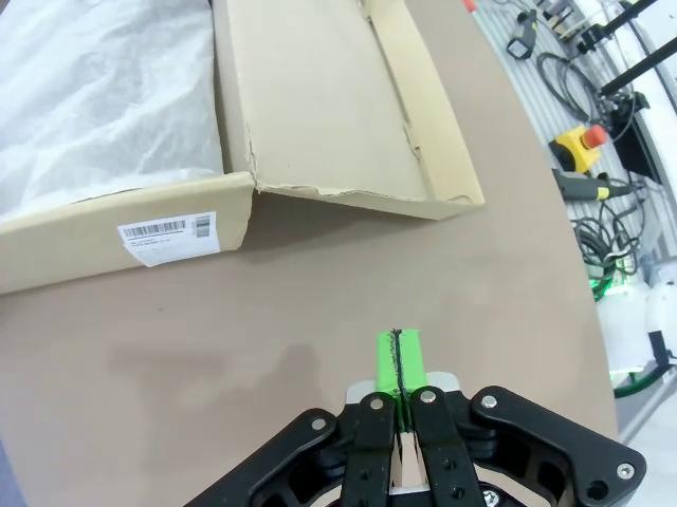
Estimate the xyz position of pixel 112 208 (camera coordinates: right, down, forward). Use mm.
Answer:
(-95, -21, 139)

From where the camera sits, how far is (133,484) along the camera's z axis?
20.8 cm

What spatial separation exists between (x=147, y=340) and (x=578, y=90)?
0.974 meters

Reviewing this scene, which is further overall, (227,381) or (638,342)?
(638,342)

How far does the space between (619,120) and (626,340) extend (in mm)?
604

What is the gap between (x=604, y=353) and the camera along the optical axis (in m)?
0.387

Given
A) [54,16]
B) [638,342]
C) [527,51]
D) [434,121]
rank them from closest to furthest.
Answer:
[54,16] < [434,121] < [638,342] < [527,51]

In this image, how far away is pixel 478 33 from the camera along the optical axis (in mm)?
439

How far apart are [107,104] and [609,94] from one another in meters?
0.820

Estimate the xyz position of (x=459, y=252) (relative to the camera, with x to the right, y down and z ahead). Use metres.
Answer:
(0.107, -0.006, 0.337)

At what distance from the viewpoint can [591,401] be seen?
364 mm

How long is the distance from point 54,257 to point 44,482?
0.175 m

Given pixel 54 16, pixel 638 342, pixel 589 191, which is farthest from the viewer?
pixel 589 191

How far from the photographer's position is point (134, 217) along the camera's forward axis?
152mm

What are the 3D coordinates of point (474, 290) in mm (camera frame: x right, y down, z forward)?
(120, 28, 334)

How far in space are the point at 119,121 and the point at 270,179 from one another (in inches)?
4.09

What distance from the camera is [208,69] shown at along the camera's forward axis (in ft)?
0.749

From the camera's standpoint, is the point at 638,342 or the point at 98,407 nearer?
the point at 98,407

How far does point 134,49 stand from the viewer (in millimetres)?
198

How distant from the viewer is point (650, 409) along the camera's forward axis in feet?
4.552

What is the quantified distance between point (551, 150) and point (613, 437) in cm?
51.2

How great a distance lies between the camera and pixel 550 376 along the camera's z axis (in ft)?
1.139

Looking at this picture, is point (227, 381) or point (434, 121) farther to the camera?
point (434, 121)
